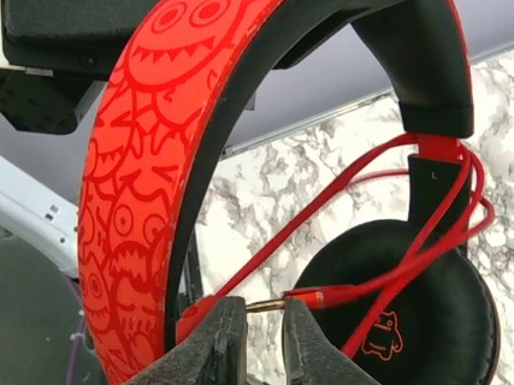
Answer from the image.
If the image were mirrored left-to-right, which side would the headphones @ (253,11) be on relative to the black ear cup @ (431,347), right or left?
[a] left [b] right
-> b
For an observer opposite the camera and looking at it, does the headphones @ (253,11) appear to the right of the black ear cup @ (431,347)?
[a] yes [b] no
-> a
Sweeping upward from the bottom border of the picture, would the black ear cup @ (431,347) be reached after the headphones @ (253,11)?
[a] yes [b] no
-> b
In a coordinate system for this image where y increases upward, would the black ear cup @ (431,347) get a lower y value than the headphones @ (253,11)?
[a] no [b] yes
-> b
